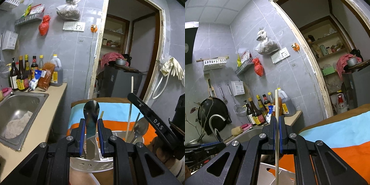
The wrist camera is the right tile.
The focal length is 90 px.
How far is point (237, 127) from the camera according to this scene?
0.688 meters

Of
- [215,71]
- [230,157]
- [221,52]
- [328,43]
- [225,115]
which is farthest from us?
[328,43]

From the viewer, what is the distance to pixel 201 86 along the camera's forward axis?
579 millimetres

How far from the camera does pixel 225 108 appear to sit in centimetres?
69.3

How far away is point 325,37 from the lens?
1380 mm

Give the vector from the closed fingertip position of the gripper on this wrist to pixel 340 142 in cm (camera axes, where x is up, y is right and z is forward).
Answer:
(-12.3, 21.7, 7.3)

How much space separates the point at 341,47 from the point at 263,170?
6.989 ft

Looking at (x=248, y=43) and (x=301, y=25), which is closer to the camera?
(x=248, y=43)

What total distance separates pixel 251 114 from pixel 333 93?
167.8 centimetres

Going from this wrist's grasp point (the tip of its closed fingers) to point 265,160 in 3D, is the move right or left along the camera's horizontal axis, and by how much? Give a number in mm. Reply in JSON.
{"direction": "left", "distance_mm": 51}

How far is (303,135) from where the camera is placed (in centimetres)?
35.1

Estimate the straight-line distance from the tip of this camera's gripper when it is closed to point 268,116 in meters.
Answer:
0.643

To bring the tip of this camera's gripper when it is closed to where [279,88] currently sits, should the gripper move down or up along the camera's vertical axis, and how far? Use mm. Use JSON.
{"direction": "up", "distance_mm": 74}

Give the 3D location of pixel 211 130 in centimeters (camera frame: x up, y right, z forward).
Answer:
(-29.7, -53.0, 50.4)

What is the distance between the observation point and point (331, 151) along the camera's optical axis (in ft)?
0.164

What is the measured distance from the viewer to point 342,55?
1361mm

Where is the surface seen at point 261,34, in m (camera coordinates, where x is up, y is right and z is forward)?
(0.524, -0.140, 0.656)

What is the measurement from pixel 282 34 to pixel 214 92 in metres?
0.813

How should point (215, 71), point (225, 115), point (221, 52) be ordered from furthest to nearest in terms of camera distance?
point (221, 52) > point (215, 71) > point (225, 115)

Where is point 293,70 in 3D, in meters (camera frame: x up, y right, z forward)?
(0.177, 0.130, 0.691)

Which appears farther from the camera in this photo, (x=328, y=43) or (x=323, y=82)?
(x=328, y=43)

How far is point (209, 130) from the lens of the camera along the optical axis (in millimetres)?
495

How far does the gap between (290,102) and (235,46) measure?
3.428ft

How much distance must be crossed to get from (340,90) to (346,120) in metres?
1.496

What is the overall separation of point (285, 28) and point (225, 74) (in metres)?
0.765

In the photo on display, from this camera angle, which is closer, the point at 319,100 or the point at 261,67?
the point at 319,100

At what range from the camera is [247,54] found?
834 millimetres
